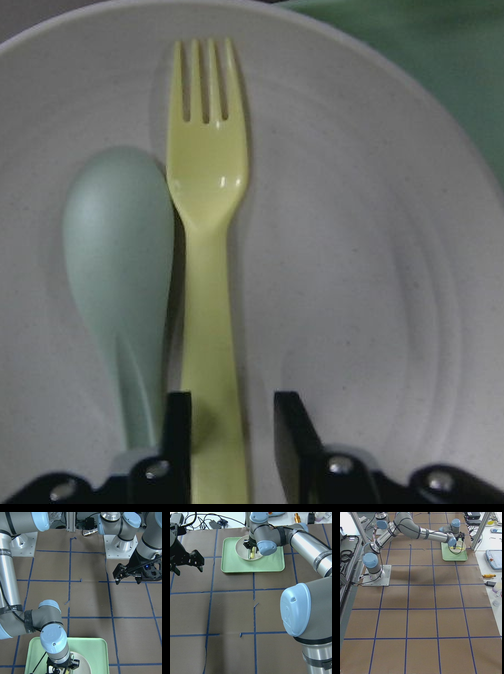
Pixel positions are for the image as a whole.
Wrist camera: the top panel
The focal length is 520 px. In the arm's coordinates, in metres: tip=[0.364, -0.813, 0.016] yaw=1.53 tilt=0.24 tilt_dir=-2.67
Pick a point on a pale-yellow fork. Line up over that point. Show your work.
Pale-yellow fork: pixel (208, 182)
Spot straight below the gripper: (232, 423)
Gap right in the image ≈ -0.005 m
Gap up in the image ≈ 0.076 m
Image right, in the arm's axes = (cos(yaw), sin(yaw)) = (cos(1.53), sin(1.53)) = (0.041, 0.999)
Image up, in the arm's axes = (-sin(yaw), cos(yaw)) = (-0.999, 0.041)
Move = gap right × image right + gap up × image up = -0.005 × (0.041, 0.999) + 0.076 × (-0.999, 0.041) = (-0.076, -0.002) m
New position = tip + move = (0.364, -0.813) + (-0.076, -0.002) = (0.288, -0.815) m
Distance to move = √((-0.076)² + (-0.002)²) = 0.076 m
Lined up to begin with (within 0.02 m)? 0.076 ≥ 0.02, so no
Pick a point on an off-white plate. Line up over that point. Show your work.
Off-white plate: pixel (392, 250)
Spot straight below the gripper: (232, 423)
Gap right in the image ≈ 0.051 m
Gap up in the image ≈ 0.053 m
Image right, in the arm's axes = (cos(yaw), sin(yaw)) = (cos(1.53), sin(1.53)) = (0.041, 0.999)
Image up, in the arm's axes = (-sin(yaw), cos(yaw)) = (-0.999, 0.041)
Move = gap right × image right + gap up × image up = 0.051 × (0.041, 0.999) + 0.053 × (-0.999, 0.041) = (-0.051, 0.053) m
New position = tip + move = (0.364, -0.813) + (-0.051, 0.053) = (0.313, -0.760) m
Distance to move = √((-0.051)² + 0.053²) = 0.074 m
Lined up to begin with (within 0.02 m)? 0.074 ≥ 0.02, so no
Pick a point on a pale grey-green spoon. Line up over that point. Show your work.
Pale grey-green spoon: pixel (119, 250)
Spot straight below the gripper: (232, 423)
Gap right in the image ≈ -0.032 m
Gap up in the image ≈ 0.055 m
Image right, in the arm's axes = (cos(yaw), sin(yaw)) = (cos(1.53), sin(1.53)) = (0.041, 0.999)
Image up, in the arm's axes = (-sin(yaw), cos(yaw)) = (-0.999, 0.041)
Move = gap right × image right + gap up × image up = -0.032 × (0.041, 0.999) + 0.055 × (-0.999, 0.041) = (-0.056, -0.030) m
New position = tip + move = (0.364, -0.813) + (-0.056, -0.030) = (0.308, -0.843) m
Distance to move = √((-0.056)² + (-0.030)²) = 0.064 m
Lined up to begin with (within 0.02 m)? 0.064 ≥ 0.02, so no
